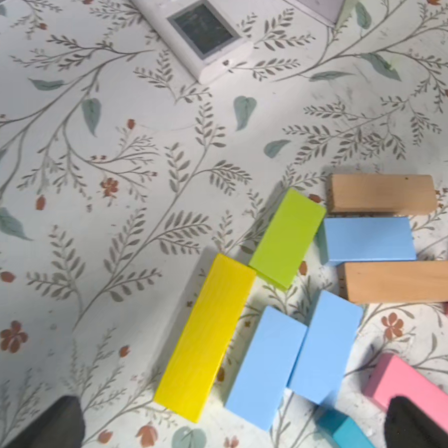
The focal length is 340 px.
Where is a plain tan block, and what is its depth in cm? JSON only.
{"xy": [370, 281], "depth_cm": 22.2}
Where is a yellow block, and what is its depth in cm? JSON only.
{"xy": [183, 386], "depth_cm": 19.4}
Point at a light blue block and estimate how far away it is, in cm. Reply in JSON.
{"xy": [254, 400], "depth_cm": 19.4}
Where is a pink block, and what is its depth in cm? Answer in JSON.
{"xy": [394, 379], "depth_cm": 20.3}
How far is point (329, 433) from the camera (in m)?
0.183
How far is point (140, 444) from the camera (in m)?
0.196
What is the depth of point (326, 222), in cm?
23.2
